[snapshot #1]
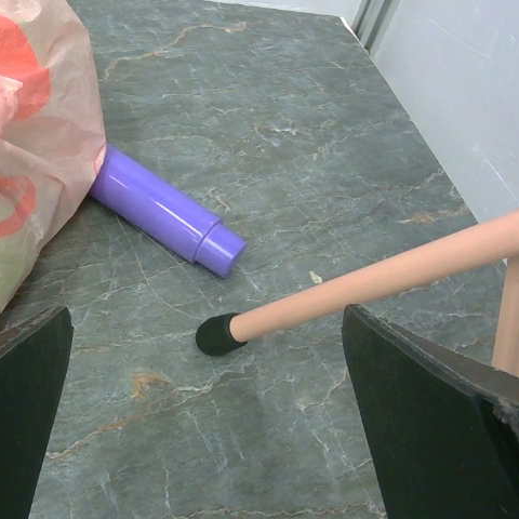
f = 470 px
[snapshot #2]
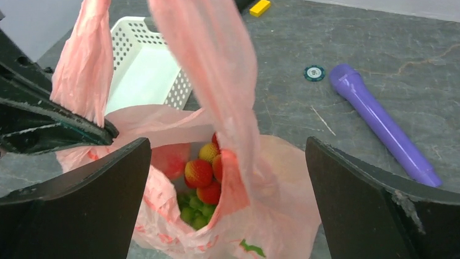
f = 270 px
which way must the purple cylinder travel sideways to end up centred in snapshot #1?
right
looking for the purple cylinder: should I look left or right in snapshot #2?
right
